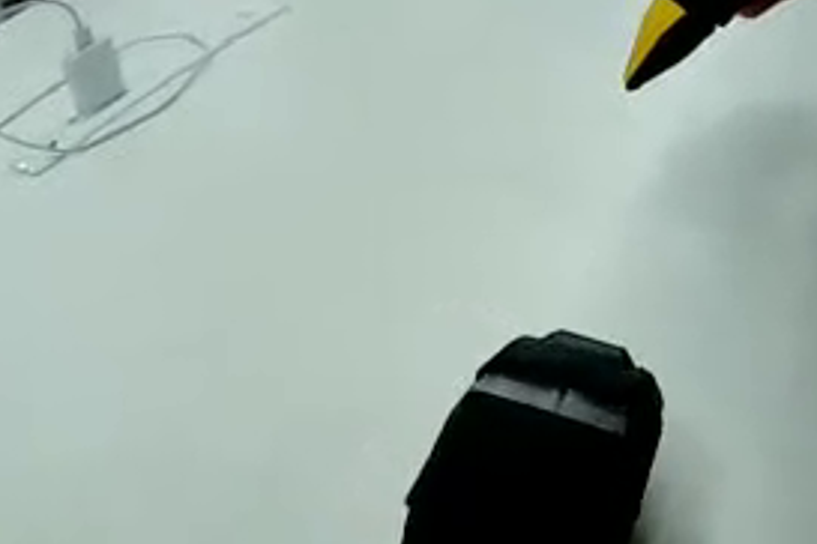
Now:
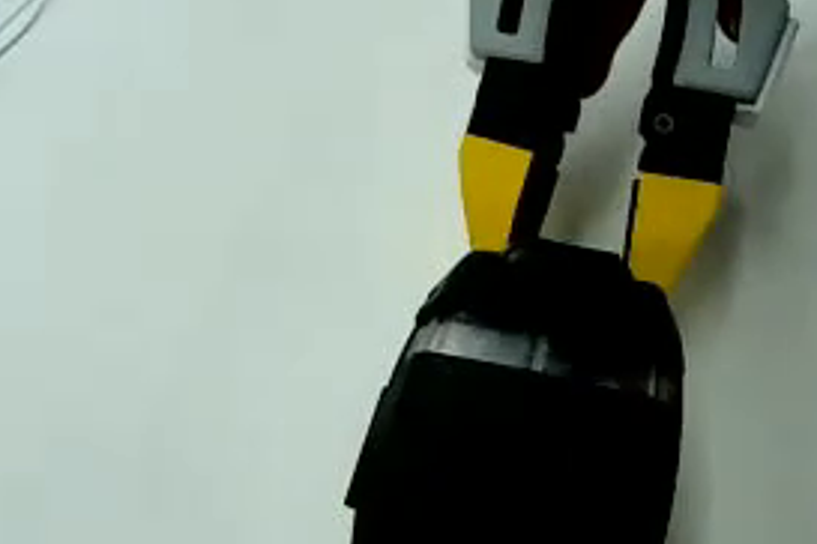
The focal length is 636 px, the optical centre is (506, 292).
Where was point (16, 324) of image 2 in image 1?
[141, 352]
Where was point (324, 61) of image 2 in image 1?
[434, 181]
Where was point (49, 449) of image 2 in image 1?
[156, 455]
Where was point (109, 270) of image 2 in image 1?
[232, 324]
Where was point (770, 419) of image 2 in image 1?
[766, 513]
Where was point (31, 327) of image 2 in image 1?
[155, 356]
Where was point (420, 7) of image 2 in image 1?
[520, 144]
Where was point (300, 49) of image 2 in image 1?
[415, 168]
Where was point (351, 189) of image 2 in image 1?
[445, 292]
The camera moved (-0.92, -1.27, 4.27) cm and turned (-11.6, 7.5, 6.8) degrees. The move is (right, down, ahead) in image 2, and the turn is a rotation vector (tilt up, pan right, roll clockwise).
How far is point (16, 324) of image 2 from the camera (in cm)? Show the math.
Match in image 1: (141, 352)
Lens distortion: too large to triangulate
Depth by eye ≈ 18.4 cm
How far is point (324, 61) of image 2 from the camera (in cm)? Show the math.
Match in image 1: (434, 181)
Lens distortion: too large to triangulate
Depth by eye ≈ 25.6 cm
